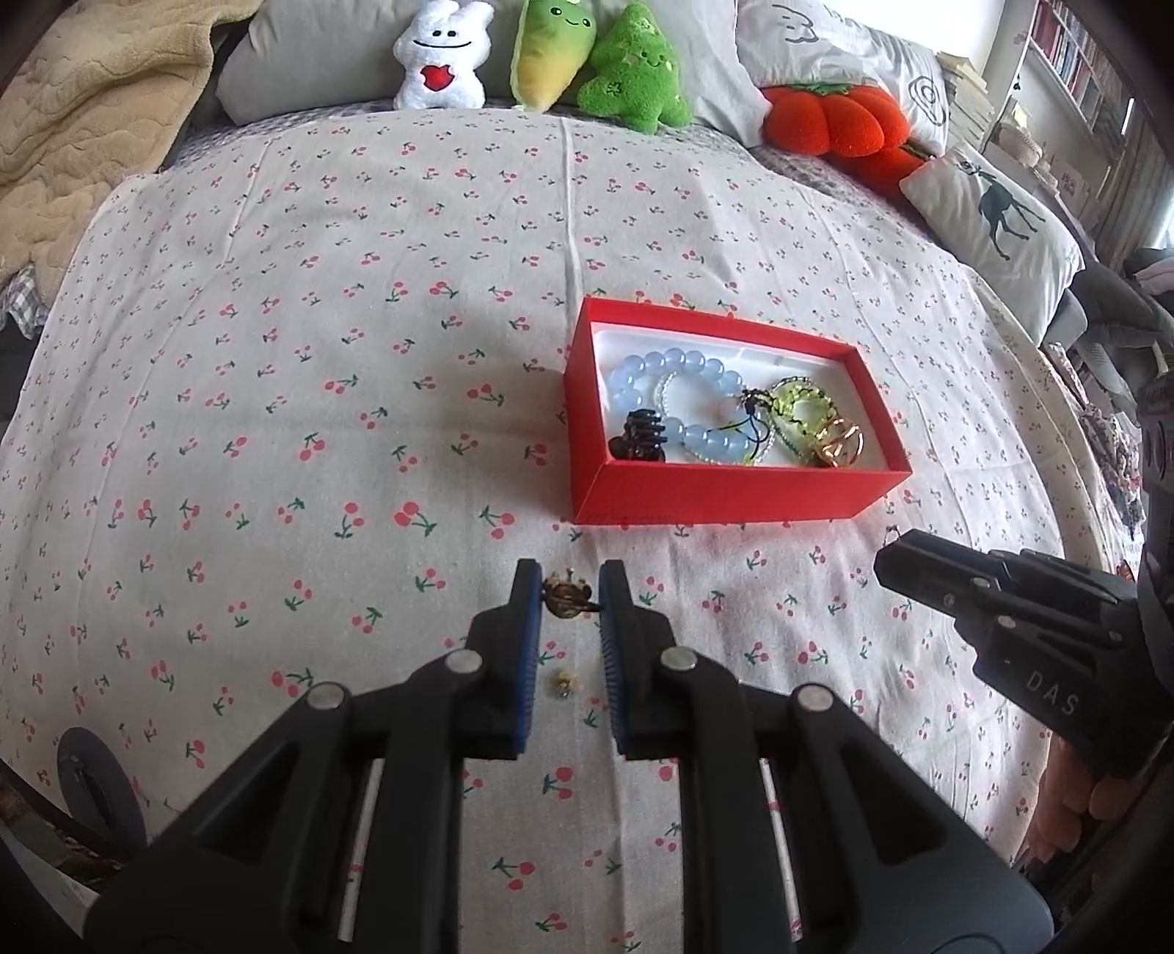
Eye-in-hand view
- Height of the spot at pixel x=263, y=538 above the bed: 0 inches.
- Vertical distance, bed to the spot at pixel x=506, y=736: 4 inches.
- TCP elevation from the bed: 2 inches.
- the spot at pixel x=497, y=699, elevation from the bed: 4 inches.
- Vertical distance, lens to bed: 7 inches.
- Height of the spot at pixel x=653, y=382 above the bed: 1 inch.
